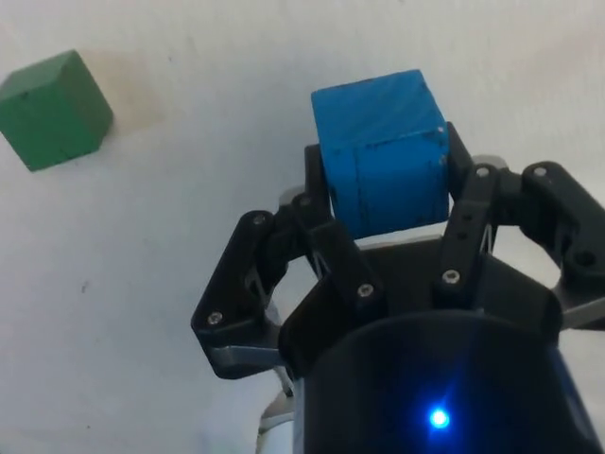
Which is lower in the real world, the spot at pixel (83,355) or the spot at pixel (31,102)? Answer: spot at pixel (83,355)
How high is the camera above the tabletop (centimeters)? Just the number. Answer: 37.1
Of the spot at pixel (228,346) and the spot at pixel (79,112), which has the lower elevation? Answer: spot at pixel (79,112)
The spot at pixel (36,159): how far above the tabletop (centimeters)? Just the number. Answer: 5.0
